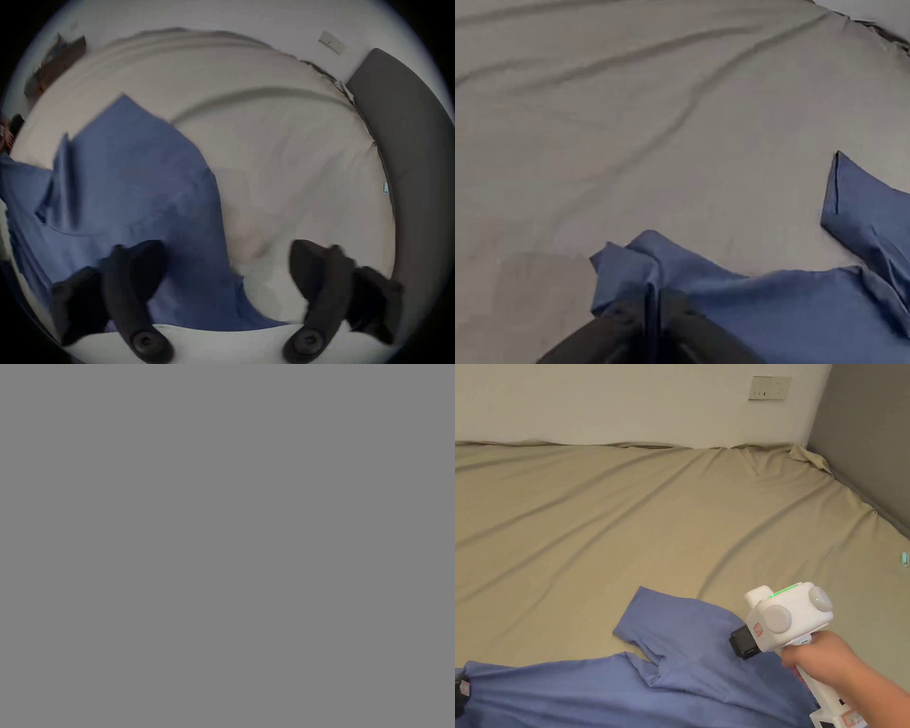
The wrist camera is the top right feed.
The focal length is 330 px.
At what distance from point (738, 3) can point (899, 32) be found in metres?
0.903

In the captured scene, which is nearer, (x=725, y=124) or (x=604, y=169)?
(x=604, y=169)

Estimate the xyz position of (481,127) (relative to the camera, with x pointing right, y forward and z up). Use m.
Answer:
(-0.185, 0.263, 0.048)

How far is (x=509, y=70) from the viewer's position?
1.048 ft

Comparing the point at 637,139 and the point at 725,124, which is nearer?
the point at 637,139

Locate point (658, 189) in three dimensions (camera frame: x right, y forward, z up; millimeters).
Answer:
(-20, 285, -6)

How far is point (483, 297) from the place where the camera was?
0.184 m

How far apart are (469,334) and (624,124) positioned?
0.766ft

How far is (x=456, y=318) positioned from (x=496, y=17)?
16.05 inches

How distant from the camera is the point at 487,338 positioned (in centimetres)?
16.9

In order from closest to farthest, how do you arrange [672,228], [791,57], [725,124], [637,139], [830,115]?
[672,228]
[637,139]
[725,124]
[830,115]
[791,57]

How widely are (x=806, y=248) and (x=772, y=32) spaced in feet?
1.610

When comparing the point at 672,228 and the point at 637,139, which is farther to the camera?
the point at 637,139

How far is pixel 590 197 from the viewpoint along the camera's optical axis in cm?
25.8

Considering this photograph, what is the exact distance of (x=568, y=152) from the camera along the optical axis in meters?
0.277

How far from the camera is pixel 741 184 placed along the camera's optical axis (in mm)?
317

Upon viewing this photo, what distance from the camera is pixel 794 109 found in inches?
17.27

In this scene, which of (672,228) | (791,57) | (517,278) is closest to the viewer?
(517,278)

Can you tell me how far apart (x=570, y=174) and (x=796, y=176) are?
0.236 meters

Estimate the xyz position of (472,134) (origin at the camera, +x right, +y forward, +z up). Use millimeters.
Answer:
(-190, 255, 41)

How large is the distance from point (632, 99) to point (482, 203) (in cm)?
19.4

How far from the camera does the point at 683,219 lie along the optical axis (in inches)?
10.79

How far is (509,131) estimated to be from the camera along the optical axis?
270 mm
